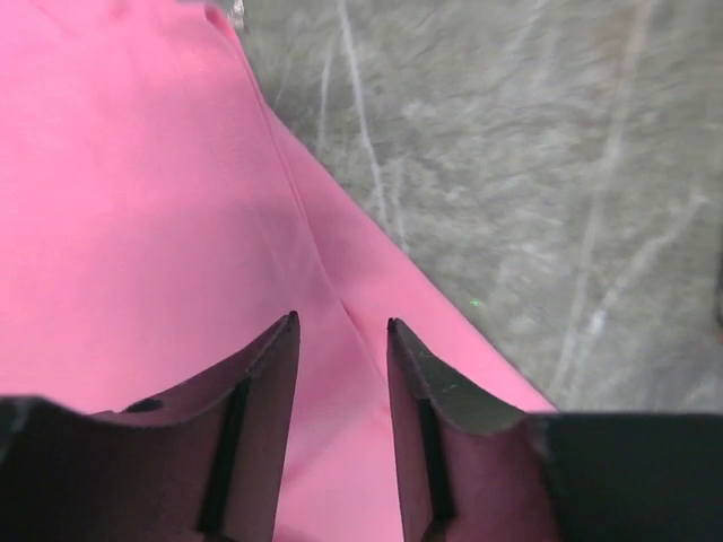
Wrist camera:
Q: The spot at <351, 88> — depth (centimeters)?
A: 19.3cm
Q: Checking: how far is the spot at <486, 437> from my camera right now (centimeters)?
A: 4.2cm
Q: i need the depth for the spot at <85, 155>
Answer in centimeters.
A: 15.0cm
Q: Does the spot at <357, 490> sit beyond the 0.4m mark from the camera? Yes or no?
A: no
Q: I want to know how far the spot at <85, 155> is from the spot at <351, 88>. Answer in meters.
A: 0.108m
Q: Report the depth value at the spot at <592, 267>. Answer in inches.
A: 11.7in
